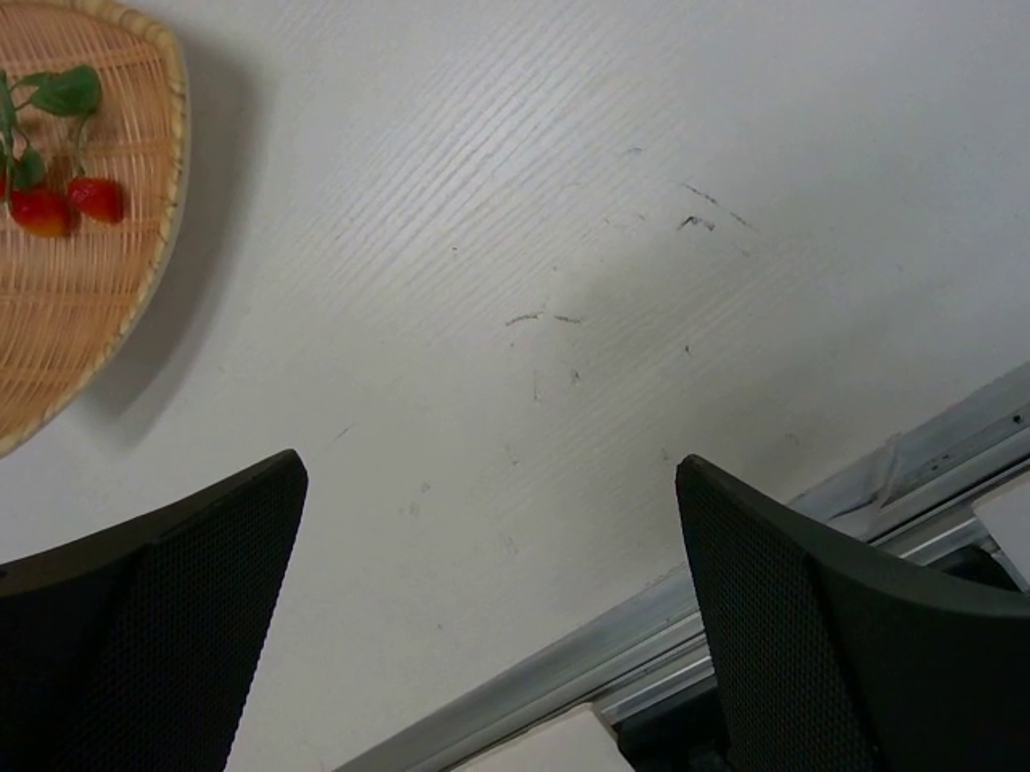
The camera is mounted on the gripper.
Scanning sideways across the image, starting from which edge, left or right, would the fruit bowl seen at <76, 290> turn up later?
Right.
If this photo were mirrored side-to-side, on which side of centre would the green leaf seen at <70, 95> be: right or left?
Right.
